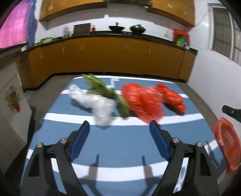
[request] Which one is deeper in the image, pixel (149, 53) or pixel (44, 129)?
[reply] Pixel (149, 53)
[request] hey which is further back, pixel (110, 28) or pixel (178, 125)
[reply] Pixel (110, 28)
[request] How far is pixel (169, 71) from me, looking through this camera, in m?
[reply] 1.62 m
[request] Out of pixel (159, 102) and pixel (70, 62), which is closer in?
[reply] Pixel (159, 102)
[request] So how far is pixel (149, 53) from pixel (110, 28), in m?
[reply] 0.86 m
